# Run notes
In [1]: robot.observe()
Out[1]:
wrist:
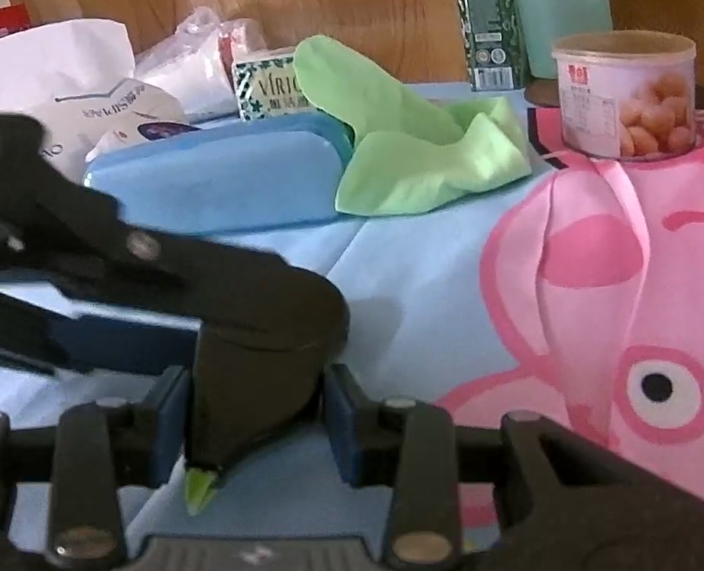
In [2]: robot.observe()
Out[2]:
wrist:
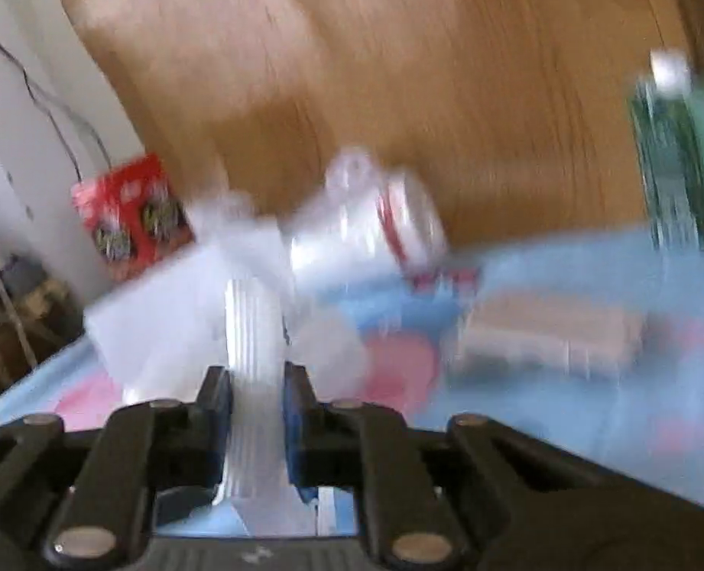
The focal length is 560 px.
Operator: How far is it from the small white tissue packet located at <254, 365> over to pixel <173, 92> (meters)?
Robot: About 0.625 metres
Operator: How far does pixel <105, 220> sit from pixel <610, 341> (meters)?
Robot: About 0.525 metres
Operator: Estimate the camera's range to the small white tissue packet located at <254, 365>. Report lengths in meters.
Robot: About 0.139 metres
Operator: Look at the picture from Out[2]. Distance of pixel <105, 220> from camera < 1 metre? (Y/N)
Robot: Y
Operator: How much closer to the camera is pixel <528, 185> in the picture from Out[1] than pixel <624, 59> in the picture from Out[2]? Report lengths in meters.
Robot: 0.139 metres
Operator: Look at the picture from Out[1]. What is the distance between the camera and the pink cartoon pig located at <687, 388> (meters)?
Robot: About 0.139 metres
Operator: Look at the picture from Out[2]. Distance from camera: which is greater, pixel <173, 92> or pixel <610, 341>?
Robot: Pixel <173, 92>
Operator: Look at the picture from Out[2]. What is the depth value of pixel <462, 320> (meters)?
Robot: About 0.353 metres
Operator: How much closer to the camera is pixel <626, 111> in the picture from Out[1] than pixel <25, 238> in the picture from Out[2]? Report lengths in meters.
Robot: 0.538 metres
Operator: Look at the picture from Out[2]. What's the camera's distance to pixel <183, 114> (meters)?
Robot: About 0.682 metres
